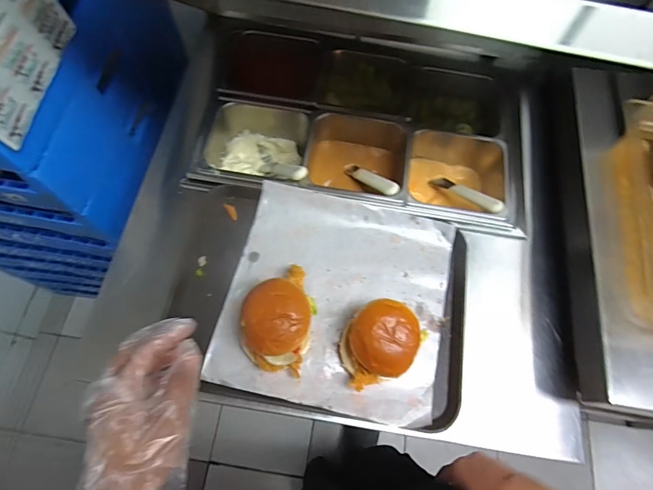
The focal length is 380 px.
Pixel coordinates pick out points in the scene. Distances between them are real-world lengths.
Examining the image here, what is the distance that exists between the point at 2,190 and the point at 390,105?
63.8cm

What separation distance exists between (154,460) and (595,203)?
60.0 centimetres

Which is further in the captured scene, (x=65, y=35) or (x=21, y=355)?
(x=21, y=355)

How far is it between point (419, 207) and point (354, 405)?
303 mm

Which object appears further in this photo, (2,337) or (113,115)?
(2,337)

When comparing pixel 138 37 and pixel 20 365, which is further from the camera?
pixel 20 365

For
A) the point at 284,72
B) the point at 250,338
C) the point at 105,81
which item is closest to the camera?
the point at 250,338

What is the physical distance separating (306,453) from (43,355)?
934 millimetres

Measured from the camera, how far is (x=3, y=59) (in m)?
0.434

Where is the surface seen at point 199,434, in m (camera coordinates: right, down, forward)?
(-0.396, 0.588, 1.187)

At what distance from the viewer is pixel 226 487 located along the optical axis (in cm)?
117.3

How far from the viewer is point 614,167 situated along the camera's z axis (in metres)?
0.540

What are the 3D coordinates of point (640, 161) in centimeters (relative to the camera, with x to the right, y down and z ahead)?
(42.5, -11.2, 51.8)

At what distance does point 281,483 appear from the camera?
1187mm

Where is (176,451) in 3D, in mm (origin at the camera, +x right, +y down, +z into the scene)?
(-111, 153, 283)

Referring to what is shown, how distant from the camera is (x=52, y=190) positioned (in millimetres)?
546

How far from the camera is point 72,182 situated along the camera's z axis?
0.586 m

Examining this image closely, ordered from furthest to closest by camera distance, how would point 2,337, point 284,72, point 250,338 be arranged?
1. point 2,337
2. point 284,72
3. point 250,338

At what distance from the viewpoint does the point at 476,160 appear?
0.693 meters

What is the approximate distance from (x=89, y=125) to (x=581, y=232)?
0.762 meters

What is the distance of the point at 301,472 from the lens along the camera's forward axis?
3.863ft

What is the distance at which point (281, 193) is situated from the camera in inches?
23.24

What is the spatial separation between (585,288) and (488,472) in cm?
28.1
